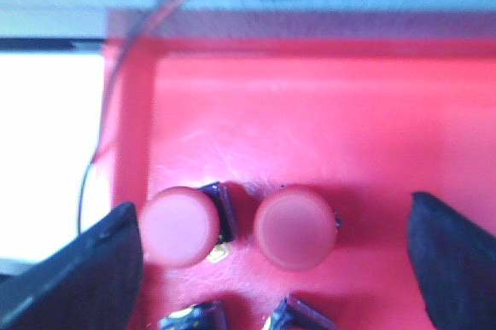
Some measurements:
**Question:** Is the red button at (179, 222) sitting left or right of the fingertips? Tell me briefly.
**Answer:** Left, as far as I can tell.

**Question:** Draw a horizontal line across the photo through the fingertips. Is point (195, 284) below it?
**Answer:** Yes.

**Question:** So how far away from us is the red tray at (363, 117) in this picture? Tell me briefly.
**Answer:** Approximately 27.1cm.

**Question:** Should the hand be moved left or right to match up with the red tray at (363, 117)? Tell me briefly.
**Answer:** Should be right.

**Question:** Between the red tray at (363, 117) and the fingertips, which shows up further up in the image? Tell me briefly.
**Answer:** The red tray at (363, 117) is further up in the image.

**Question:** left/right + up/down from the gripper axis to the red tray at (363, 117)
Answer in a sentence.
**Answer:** The gripper should go 5.6cm right and 2.5cm down.

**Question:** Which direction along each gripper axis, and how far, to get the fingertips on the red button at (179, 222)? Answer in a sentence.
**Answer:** You'd move 4.5cm left, 4.4cm down and 6.7cm forward.

